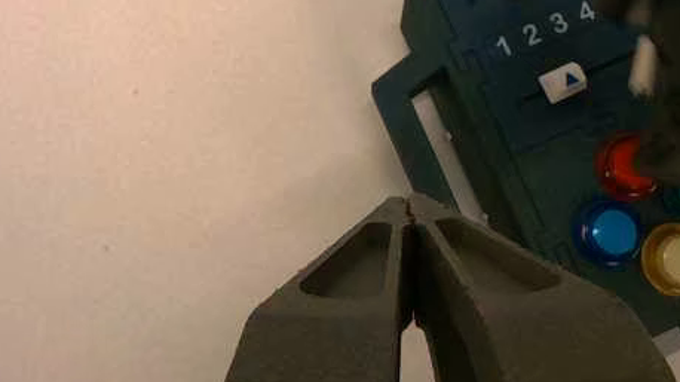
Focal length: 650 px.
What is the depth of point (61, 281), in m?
0.38
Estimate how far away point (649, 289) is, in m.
0.29
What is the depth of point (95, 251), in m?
0.38
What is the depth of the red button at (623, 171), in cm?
30.5
